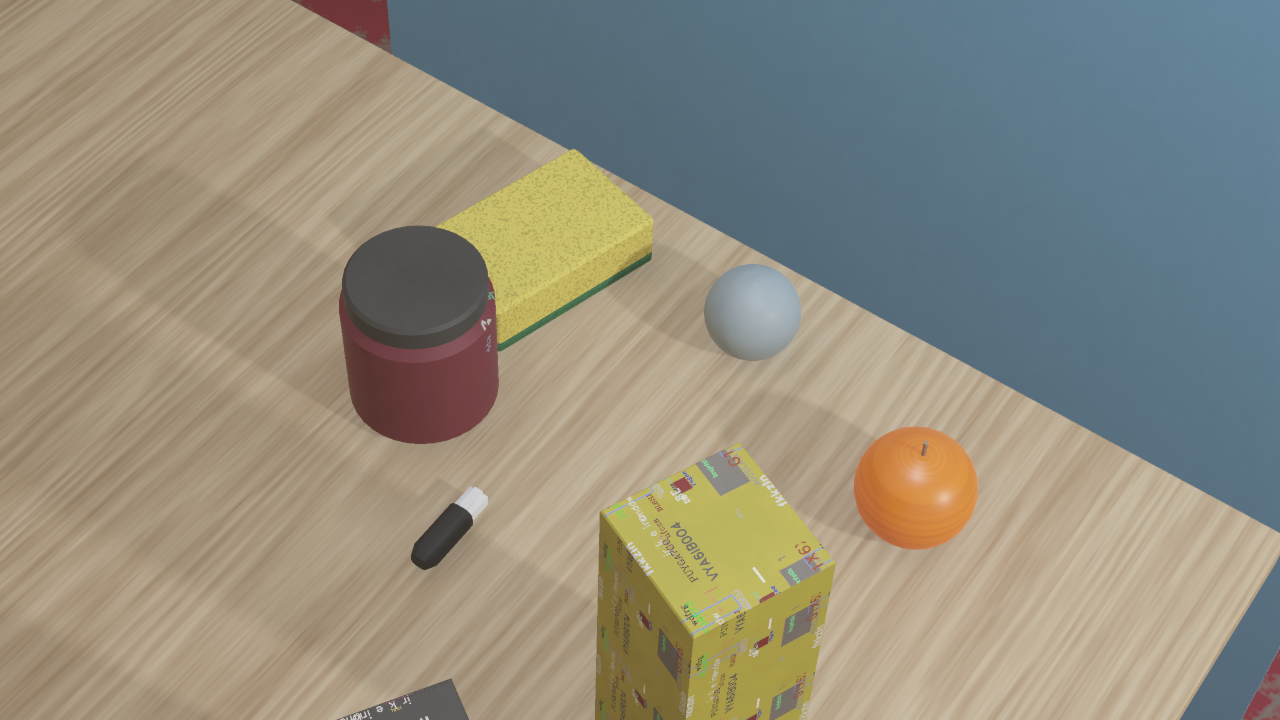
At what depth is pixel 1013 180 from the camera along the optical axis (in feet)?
5.007

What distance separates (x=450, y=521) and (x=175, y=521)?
14.5cm

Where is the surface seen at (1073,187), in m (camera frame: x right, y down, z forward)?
(0.319, -0.127, 1.493)

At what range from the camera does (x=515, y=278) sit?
112.5 cm

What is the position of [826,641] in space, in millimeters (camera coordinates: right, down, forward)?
(94, 142, 1025)

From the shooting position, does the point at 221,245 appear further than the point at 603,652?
Yes

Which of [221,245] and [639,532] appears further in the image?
[221,245]

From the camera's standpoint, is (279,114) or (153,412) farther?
(279,114)

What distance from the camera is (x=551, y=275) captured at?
1.127 metres

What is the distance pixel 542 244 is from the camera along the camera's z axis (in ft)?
3.743

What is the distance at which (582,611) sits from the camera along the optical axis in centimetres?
103.2

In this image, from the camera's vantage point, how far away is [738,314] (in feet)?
3.607

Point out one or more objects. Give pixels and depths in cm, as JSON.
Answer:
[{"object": "sponge", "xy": [554, 241], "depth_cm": 114.3}, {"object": "jar", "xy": [419, 334], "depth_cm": 102.2}]

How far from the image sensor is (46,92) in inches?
49.40

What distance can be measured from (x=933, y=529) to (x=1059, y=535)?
0.085 metres

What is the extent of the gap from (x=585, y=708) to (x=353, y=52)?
1.610ft

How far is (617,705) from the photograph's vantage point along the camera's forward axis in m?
0.931

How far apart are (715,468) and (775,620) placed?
6.9 cm
